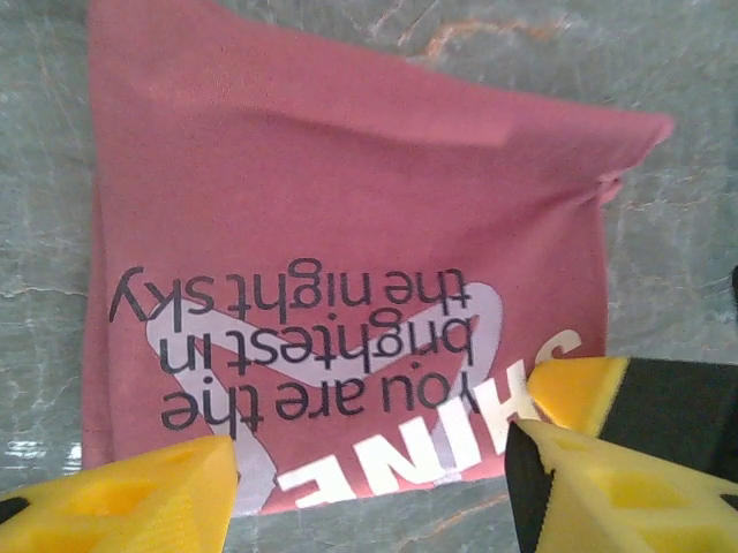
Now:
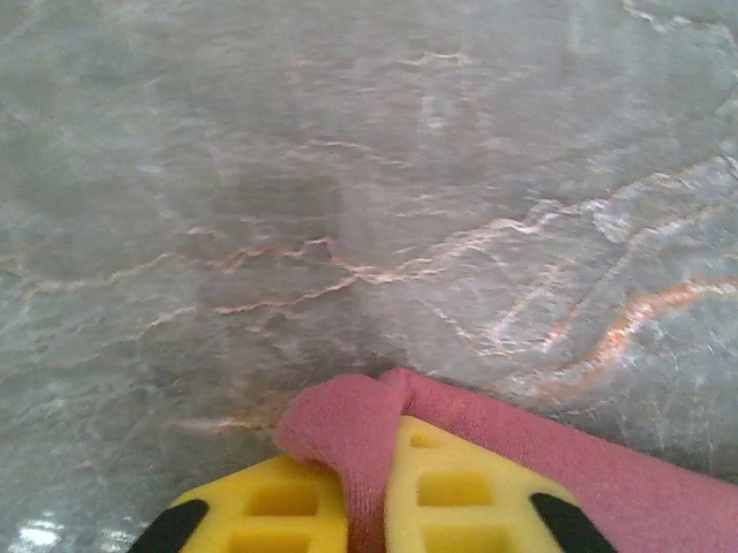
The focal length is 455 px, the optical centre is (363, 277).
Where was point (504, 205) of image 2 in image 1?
out of view
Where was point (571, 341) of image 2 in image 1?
[412, 41]
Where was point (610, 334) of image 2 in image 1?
[433, 41]
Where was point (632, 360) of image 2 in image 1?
[445, 58]
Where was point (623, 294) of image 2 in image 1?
[439, 19]
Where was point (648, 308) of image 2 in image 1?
[452, 30]
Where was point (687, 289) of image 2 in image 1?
[472, 23]
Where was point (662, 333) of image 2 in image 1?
[460, 46]
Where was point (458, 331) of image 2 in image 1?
[354, 24]
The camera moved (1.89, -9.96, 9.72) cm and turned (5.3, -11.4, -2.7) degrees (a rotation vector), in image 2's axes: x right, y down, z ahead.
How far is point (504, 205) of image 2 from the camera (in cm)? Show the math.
Same point in image 1: out of view, so can't triangulate
Depth ≈ 9.7 cm
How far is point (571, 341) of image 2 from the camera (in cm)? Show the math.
Same point in image 1: (412, 41)
Lens distortion: small
Without the rotation = (412, 41) rotated by (-5.3, 11.4, 2.7) degrees = (513, 88)
Shift in y = 88 - 341 = -253 px
Pixels from centre = 88 - 277 = -189 px
Depth = (focal length * move down - pixels from centre * move ahead) / shift = (455 * (-9.96) - (-189) * 9.72) / (-253) = (-4531.8 - (-1837.08)) / (-253) = -2694.72 / (-253) = 10.7 cm
